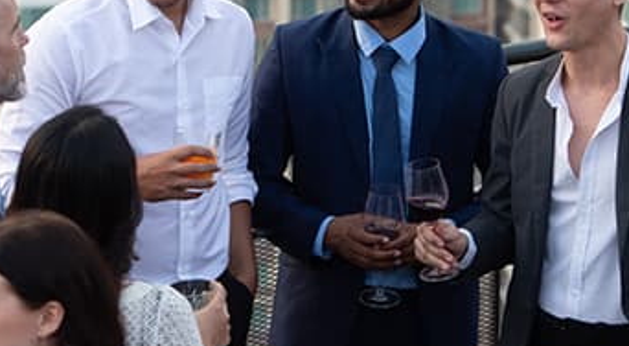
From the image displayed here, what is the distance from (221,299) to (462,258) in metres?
0.85

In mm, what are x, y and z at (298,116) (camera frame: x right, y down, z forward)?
(-30, -107, 4352)

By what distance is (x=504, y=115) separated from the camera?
4213 mm

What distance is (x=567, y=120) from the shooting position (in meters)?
4.11

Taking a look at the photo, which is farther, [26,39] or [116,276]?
[26,39]

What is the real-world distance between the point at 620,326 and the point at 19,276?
1436 mm

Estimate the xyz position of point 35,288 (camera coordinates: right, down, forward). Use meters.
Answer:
(-0.36, 0.15, 2.96)

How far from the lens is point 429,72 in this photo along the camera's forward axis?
4352mm

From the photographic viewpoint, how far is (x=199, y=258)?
429 cm

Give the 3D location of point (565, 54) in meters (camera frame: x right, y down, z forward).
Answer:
(0.45, -0.21, 4.15)

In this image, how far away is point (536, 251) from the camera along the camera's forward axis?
4086 millimetres

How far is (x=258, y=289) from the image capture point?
485 centimetres

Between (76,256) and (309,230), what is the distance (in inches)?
53.3

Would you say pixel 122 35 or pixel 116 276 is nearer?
pixel 116 276

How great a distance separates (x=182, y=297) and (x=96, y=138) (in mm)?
264

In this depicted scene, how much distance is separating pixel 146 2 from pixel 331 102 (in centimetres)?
40

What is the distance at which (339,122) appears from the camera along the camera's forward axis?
433cm

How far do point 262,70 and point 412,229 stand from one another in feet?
1.51

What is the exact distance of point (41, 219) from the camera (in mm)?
2997

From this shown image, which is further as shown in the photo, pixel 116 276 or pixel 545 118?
pixel 545 118

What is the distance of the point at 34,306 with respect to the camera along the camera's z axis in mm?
2964
